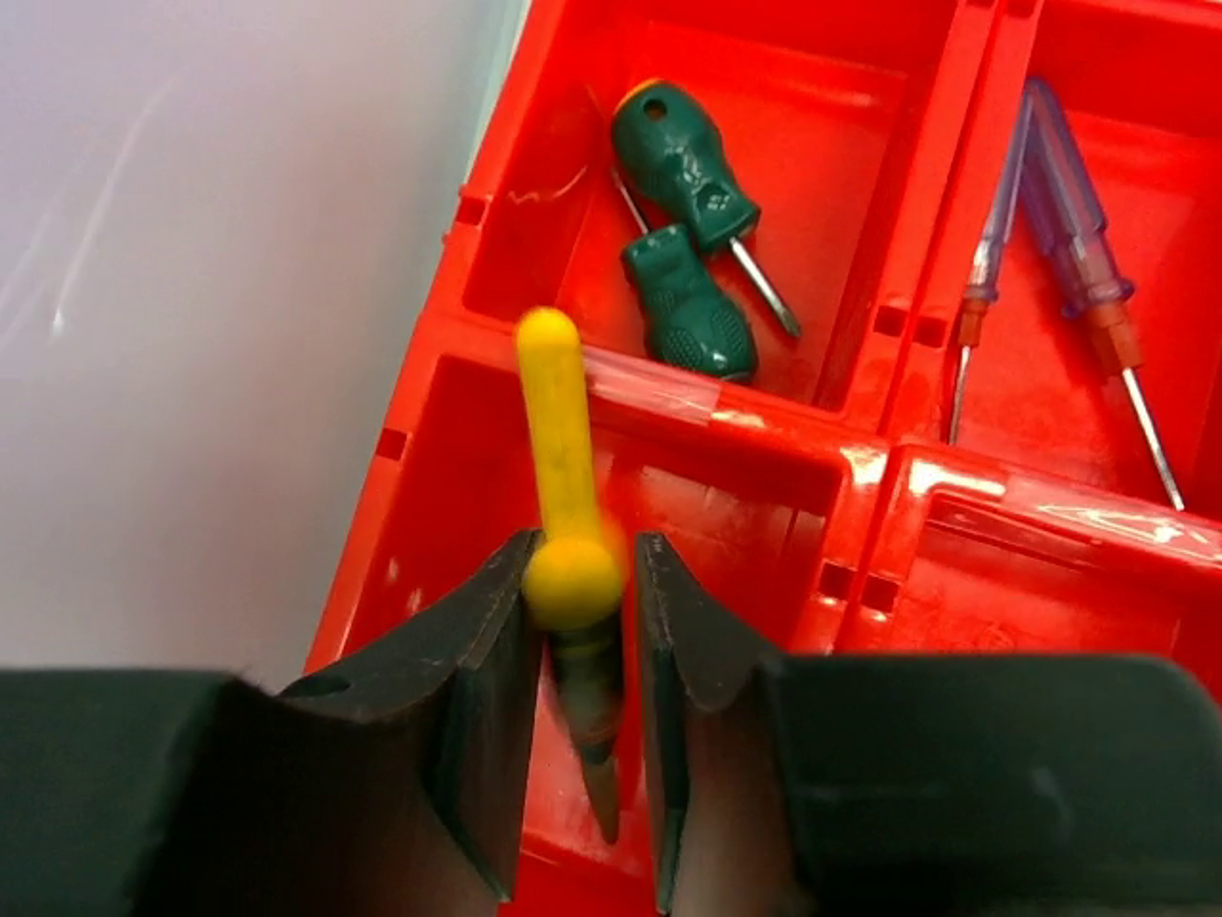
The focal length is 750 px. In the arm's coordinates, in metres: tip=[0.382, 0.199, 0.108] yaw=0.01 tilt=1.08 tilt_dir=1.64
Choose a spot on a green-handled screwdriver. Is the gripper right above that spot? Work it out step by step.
Green-handled screwdriver: pixel (669, 142)
Where the gripper would land: (586, 550)
Error right in the image ≈ 0.015 m
Error up in the image ≈ 0.136 m
Image right, in the arm's axes = (cos(yaw), sin(yaw)) = (cos(0.01), sin(0.01)) = (1.000, 0.010)
Image up, in the arm's axes = (-sin(yaw), cos(yaw)) = (-0.010, 1.000)
Move = error right · image right + error up · image up = 0.015 · (1.000, 0.010) + 0.136 · (-0.010, 1.000) = (0.014, 0.136) m
Target = tip + move = (0.382, 0.199) + (0.014, 0.136) = (0.396, 0.335) m
Length of the move = √(0.014² + 0.136²) = 0.137 m
Lined up (within 0.02 m)? 0.137 ≥ 0.02, so no
